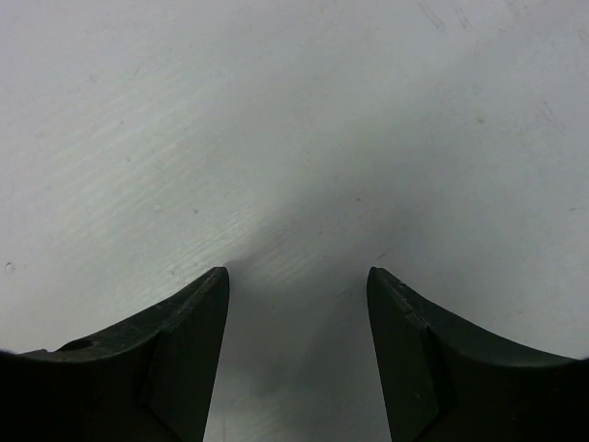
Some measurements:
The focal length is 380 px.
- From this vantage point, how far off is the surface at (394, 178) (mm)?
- About 150 mm
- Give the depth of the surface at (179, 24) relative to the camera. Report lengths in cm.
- About 16.0 cm
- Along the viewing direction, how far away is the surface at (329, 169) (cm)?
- About 15.1 cm
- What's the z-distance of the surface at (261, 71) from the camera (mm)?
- About 155 mm
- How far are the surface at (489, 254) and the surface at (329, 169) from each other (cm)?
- About 7.0 cm
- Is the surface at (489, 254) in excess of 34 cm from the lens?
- No
